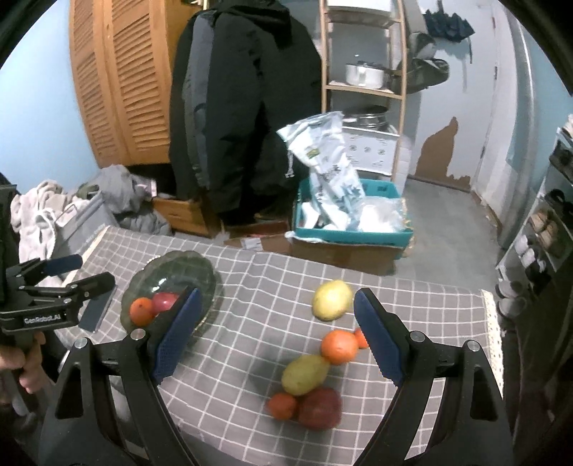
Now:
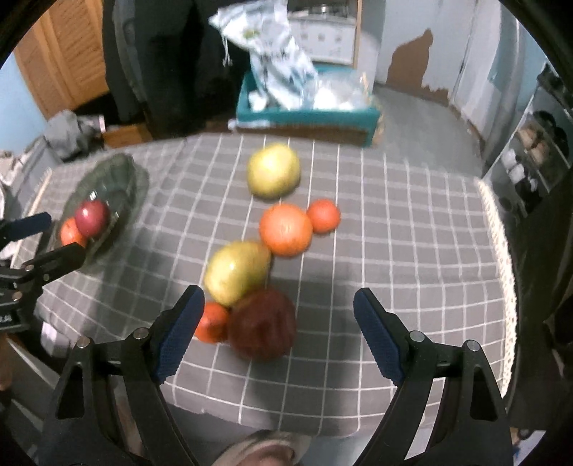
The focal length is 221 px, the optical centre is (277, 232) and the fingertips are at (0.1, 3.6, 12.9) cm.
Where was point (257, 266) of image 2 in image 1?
[322, 373]
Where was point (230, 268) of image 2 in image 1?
[304, 374]
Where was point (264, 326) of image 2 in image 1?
[319, 410]
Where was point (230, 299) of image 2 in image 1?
[300, 394]
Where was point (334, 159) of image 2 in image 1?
[376, 288]
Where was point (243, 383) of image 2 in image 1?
[301, 445]
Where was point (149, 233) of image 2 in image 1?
[230, 336]
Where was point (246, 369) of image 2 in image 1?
[304, 436]
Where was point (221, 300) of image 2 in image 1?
[294, 393]
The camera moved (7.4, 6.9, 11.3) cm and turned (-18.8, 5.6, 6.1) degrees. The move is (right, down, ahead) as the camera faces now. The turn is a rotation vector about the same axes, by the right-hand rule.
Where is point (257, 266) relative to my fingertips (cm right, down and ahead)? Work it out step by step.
In image 1: (322, 373)
Lens distortion: too large to triangulate
Depth ≈ 22.1 cm
Right of the camera = (x − centre x) × depth / focal length = (257 − 277) × 22.1 / 221 = -2.0 cm
Down from the camera = (y − centre y) × depth / focal length = (266 − 232) × 22.1 / 221 = 3.4 cm
Offset = (right, down, depth) − fingertips = (-2.0, 3.4, 22.1) − (0.1, 3.6, 12.9) = (-2.1, -0.2, 9.2) cm
Is that point where the fingertips would close? no
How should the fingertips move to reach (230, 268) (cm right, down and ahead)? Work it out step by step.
In image 1: (304, 374)
Lens distortion: too large to triangulate
Depth ≈ 20.9 cm
Right of the camera = (x − centre x) × depth / focal length = (230 − 277) × 20.9 / 221 = -4.4 cm
Down from the camera = (y − centre y) × depth / focal length = (268 − 232) × 20.9 / 221 = 3.4 cm
Offset = (right, down, depth) − fingertips = (-4.4, 3.4, 20.9) − (0.1, 3.6, 12.9) = (-4.5, -0.2, 8.0) cm
Is that point where the fingertips would close? no
